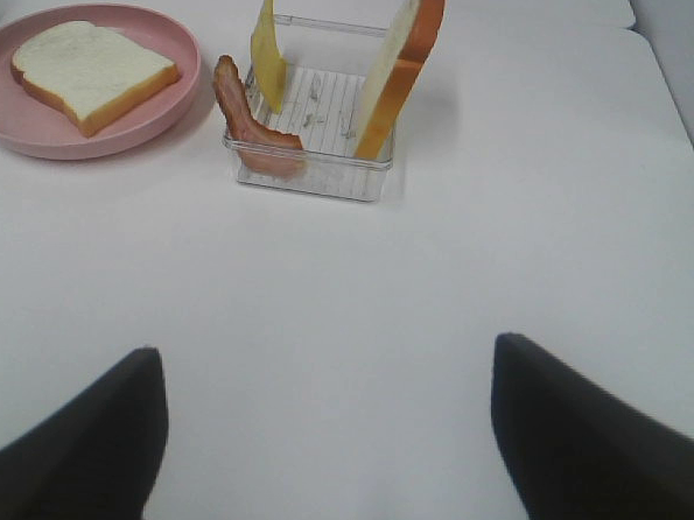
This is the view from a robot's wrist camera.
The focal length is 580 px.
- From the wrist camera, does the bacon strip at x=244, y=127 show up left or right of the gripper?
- Left, as far as I can tell.
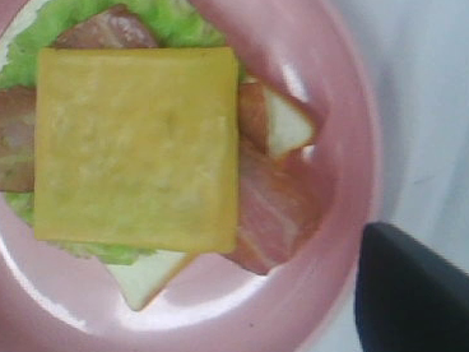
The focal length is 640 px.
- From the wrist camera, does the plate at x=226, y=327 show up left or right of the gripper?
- Right, as far as I can tell.
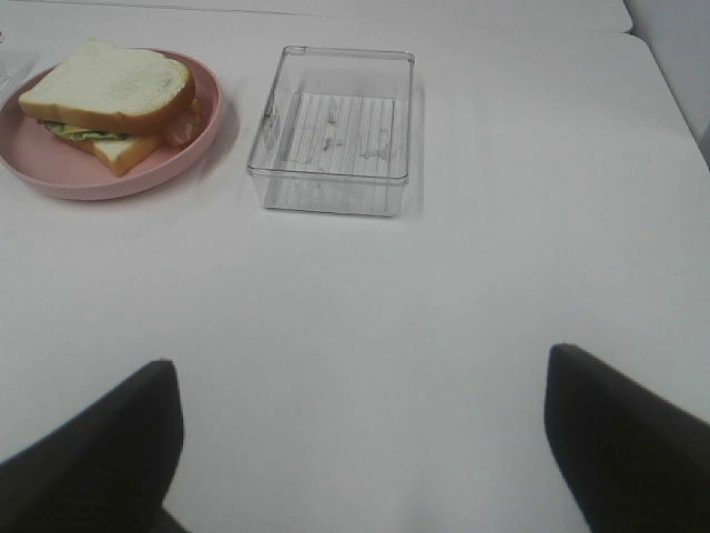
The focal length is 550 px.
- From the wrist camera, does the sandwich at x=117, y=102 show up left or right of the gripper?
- Left, as far as I can tell.
